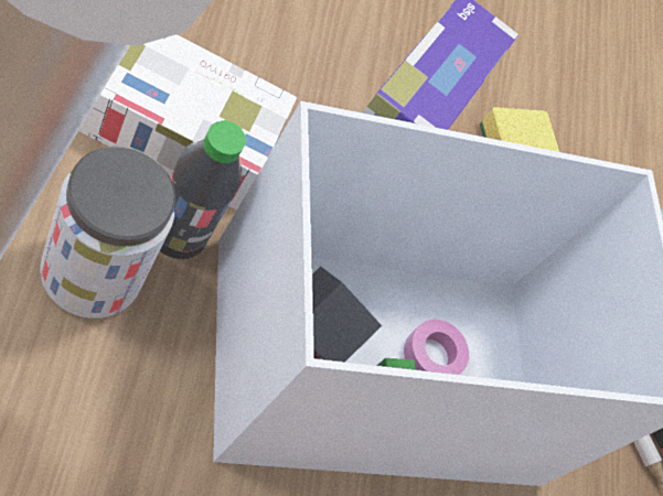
In this image, the depth of the box near (184, 103) is roughly 0.871 metres.
The distance between the lens and the cube near (338, 319) is 0.803 metres.
The real-world distance between the surface at (196, 31) and the cube near (338, 319) is approximately 0.360 metres.
From the camera's viewpoint, the closer of the surface at (64, 46) and the bottle near (204, 187) is the surface at (64, 46).
From where the picture was taken, the surface at (279, 331) is about 0.688 metres away.
In this image, the depth of the surface at (234, 137) is roughly 0.761 metres.
The straight-line distance between the box near (184, 103) and the surface at (435, 261) is 0.270 metres.
Seen from the camera, the surface at (435, 261) lies at a depth of 0.939 metres.
